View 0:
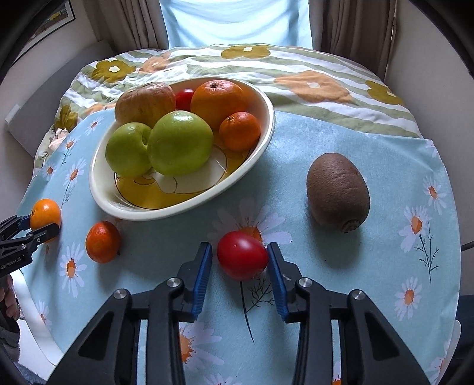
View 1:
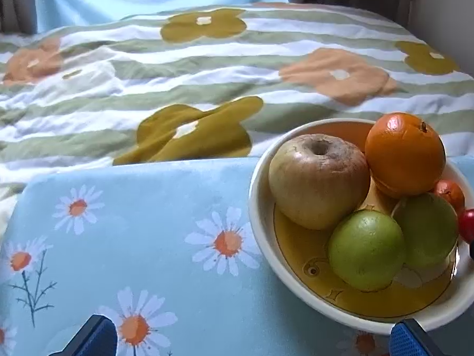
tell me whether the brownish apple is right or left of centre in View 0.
left

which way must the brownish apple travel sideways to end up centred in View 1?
left

